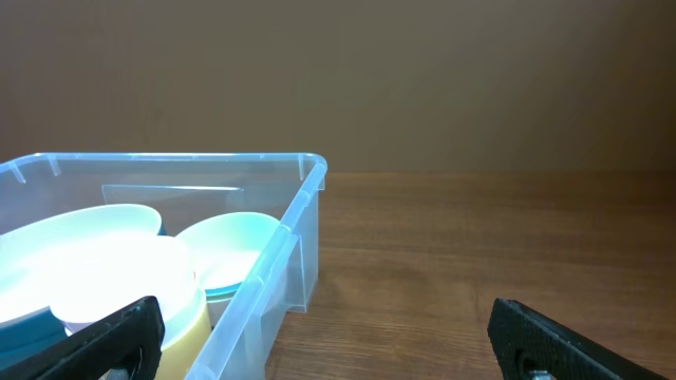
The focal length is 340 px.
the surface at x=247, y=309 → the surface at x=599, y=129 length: 61.3 centimetres.
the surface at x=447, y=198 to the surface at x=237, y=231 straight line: 31.6 centimetres.
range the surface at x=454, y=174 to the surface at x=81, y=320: 55.0 centimetres.
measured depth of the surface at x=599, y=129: 54.0 centimetres.
